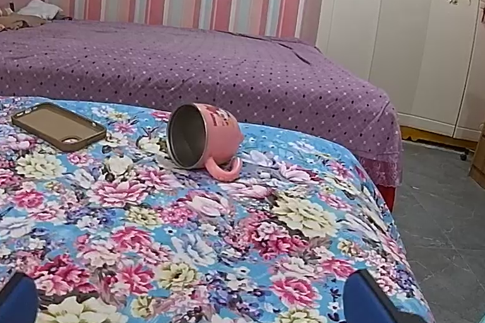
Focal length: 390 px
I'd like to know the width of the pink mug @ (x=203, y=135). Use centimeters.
9.1 centimetres.

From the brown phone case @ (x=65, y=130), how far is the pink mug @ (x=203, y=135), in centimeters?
19.4 centimetres.

